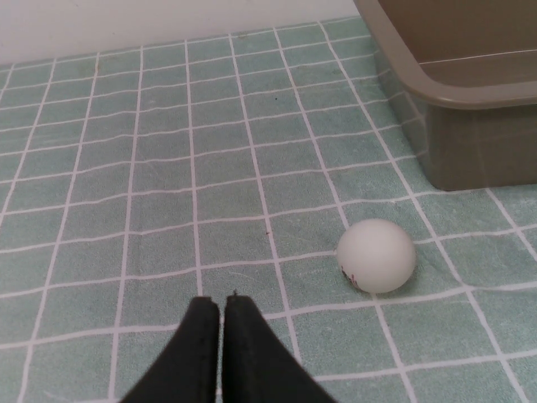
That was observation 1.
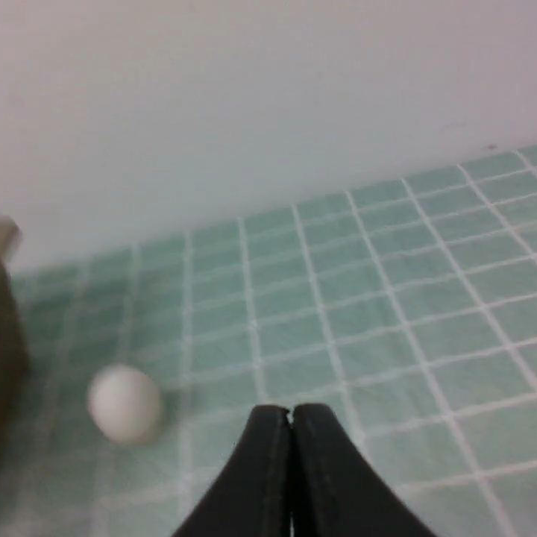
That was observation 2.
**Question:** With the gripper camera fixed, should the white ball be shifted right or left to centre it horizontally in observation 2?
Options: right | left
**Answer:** right

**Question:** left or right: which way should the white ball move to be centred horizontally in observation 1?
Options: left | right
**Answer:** left

